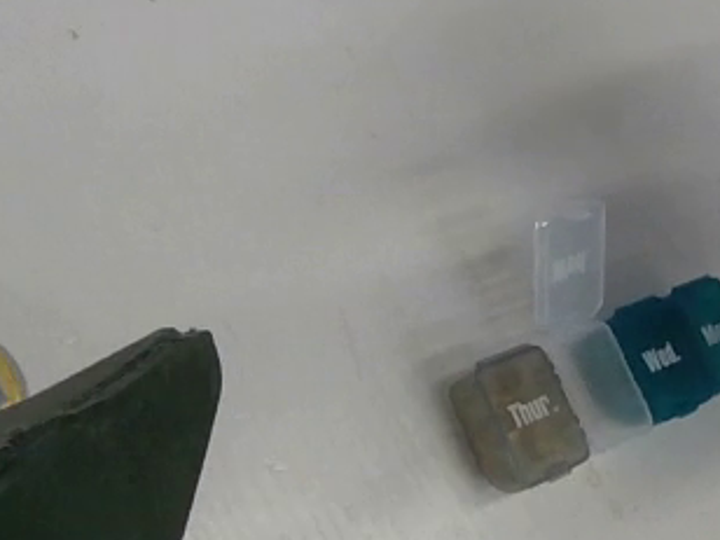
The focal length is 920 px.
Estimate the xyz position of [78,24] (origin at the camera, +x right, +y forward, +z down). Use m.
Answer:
(-0.085, 0.287, -0.075)

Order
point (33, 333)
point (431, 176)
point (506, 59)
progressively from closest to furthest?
point (33, 333) → point (431, 176) → point (506, 59)

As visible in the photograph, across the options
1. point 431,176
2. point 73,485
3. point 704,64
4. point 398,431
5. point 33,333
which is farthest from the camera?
point 704,64

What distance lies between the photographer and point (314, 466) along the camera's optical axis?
0.260m

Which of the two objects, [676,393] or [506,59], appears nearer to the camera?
[676,393]

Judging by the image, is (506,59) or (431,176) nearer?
(431,176)

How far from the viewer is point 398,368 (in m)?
0.281

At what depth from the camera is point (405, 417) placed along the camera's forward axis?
0.276 metres

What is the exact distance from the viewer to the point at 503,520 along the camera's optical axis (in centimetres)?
27.4

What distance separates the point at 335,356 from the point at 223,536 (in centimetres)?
6.0

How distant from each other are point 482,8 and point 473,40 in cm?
1.8

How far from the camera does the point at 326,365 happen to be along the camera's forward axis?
0.894ft

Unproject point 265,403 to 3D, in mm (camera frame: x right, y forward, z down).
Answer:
(-26, 262, 37)

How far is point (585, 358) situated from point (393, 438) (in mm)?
76

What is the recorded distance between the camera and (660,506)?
297 millimetres

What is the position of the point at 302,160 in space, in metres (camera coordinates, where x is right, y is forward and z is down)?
(-0.018, 0.298, -0.035)

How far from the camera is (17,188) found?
0.260 m

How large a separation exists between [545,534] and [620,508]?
3.0cm

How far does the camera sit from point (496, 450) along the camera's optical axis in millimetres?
264

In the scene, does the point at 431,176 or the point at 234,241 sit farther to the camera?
the point at 431,176

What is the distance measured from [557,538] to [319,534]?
77 mm

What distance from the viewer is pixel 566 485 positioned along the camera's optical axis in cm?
28.7

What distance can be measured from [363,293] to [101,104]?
0.096 m
